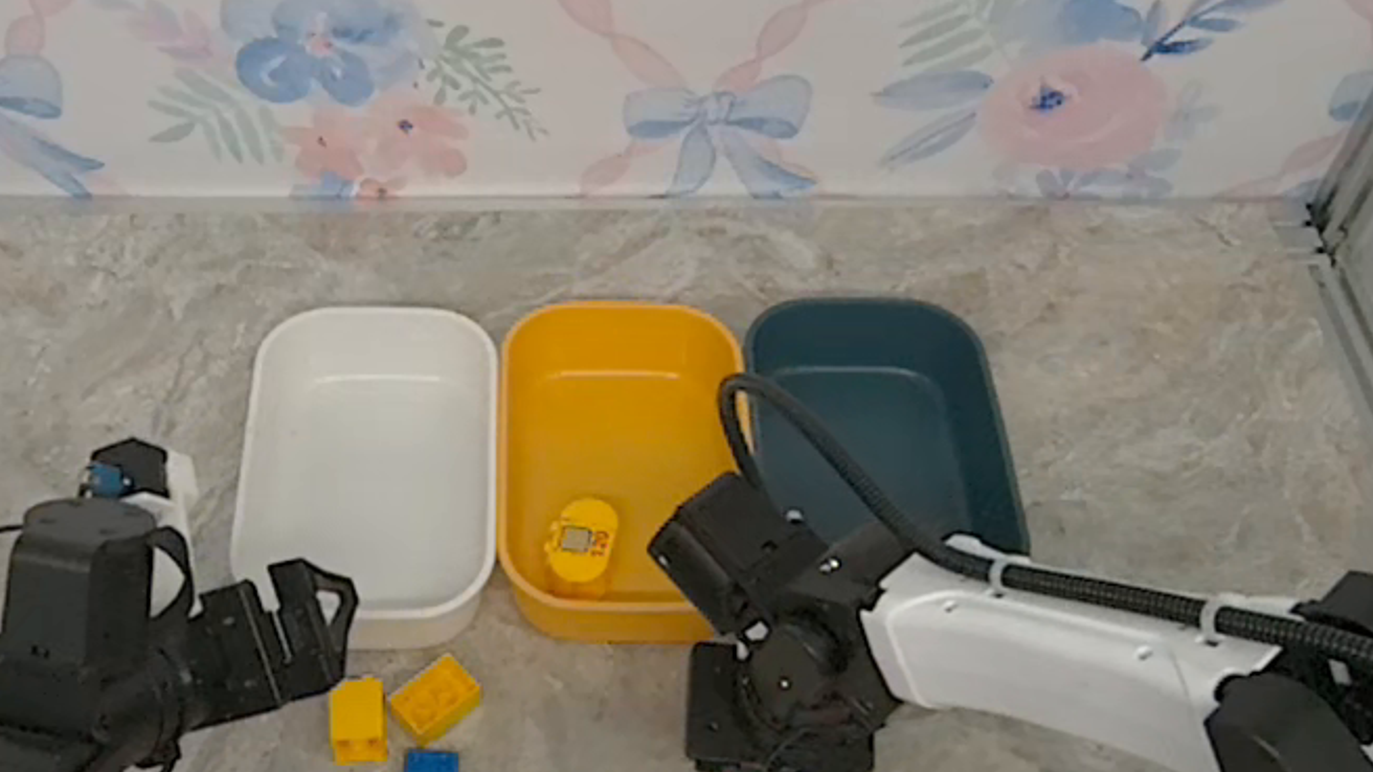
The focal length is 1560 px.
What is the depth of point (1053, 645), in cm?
59.4
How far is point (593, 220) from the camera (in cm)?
123.1
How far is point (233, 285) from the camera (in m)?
1.184
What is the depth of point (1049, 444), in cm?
109.3
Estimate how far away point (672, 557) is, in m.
0.794
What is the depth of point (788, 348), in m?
1.061
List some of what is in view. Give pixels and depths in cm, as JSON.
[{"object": "yellow brick studs up", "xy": [444, 695], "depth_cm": 95.6}]
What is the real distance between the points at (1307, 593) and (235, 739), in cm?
69.5
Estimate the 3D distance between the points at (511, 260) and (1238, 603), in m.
0.720
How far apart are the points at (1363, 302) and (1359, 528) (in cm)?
27.1
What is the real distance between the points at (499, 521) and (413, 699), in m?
0.120
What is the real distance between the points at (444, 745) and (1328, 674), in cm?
53.0
